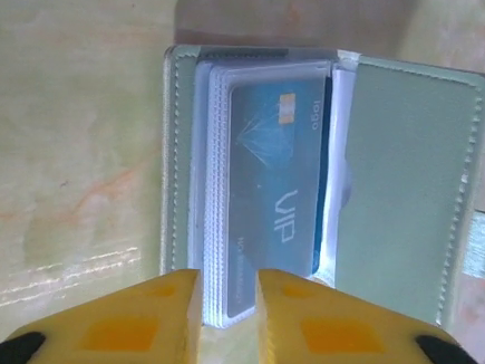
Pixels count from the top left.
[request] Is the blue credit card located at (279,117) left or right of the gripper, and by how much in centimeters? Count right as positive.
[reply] 1.8
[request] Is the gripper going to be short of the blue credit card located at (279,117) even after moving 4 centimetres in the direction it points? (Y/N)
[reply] Y
